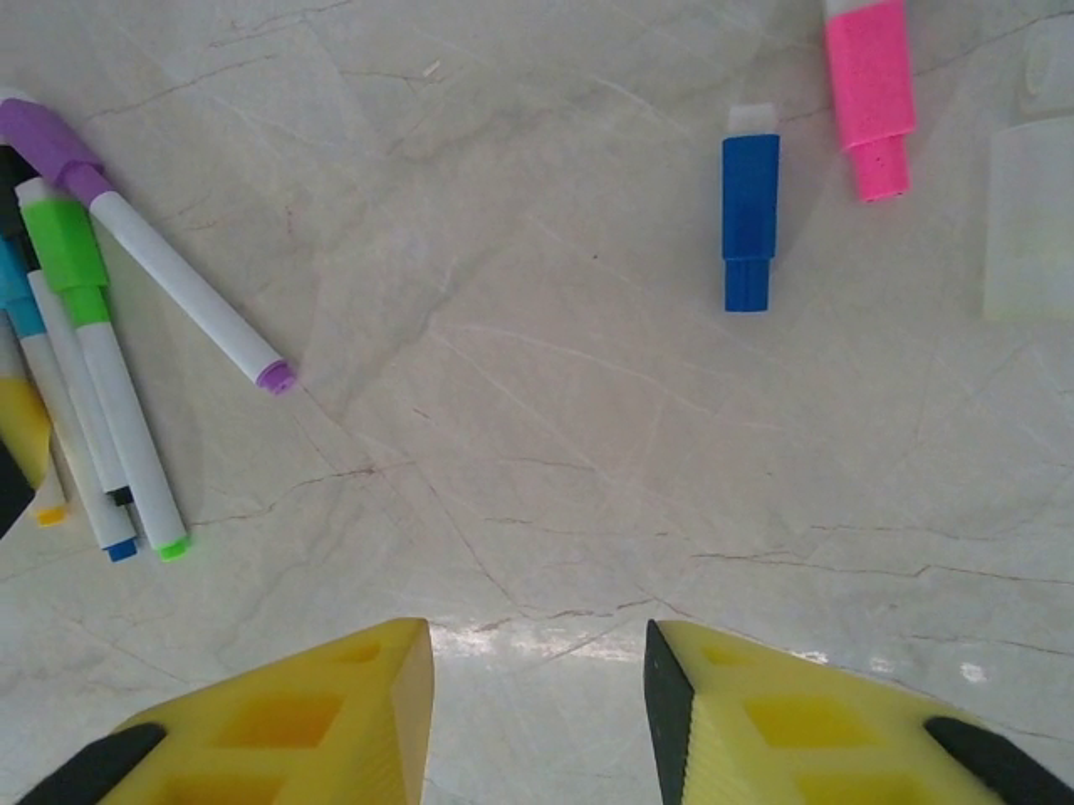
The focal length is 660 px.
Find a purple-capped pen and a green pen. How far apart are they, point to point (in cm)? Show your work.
Purple-capped pen: at (31, 126), depth ~ 17.6 cm
Green pen: at (57, 222), depth ~ 18.3 cm
Offset in the image plane ~ 2.4 cm
Depth offset = 18.3 - 17.6 = 0.7 cm
Total distance = sqrt(offset in the image plane**2 + depth offset**2) = sqrt(2.4**2 + 0.7**2) = 2.5 cm
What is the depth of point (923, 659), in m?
0.15
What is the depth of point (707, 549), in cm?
15.9
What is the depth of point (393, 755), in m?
0.07
